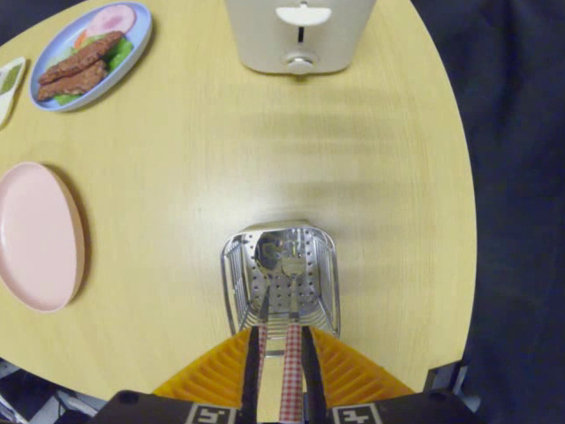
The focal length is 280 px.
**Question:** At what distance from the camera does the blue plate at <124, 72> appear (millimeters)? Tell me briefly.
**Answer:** Along the camera's viewing axis, the blue plate at <124, 72> is 269 millimeters out.

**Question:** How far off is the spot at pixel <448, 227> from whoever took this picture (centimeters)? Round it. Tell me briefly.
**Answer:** The depth of the spot at pixel <448, 227> is 28 centimeters.

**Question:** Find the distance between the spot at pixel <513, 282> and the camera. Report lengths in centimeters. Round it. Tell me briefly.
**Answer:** The distance from the camera to the spot at pixel <513, 282> is 52 centimeters.

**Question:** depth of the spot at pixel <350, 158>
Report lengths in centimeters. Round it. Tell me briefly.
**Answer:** In camera coordinates, the spot at pixel <350, 158> has a depth of 29 centimeters.

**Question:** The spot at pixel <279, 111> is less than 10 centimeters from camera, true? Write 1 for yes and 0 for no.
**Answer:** 0

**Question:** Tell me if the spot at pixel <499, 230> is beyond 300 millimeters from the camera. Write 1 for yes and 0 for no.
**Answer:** 1

